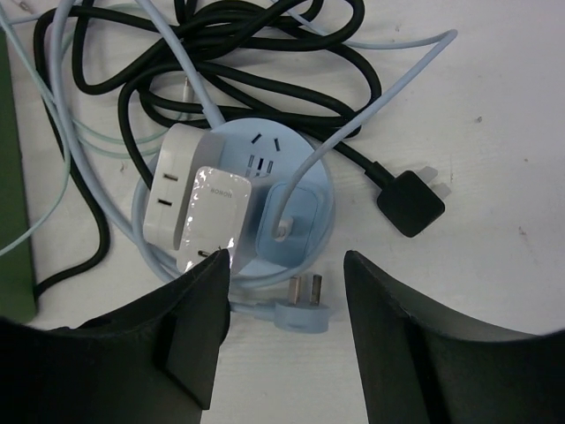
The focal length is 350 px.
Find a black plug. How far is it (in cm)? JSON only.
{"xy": [407, 200], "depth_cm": 20.7}
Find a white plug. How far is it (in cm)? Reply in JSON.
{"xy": [189, 149], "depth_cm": 16.2}
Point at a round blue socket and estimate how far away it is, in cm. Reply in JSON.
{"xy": [261, 147], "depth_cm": 20.7}
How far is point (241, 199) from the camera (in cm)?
16.1
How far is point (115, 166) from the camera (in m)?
0.26
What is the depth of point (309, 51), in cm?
22.3
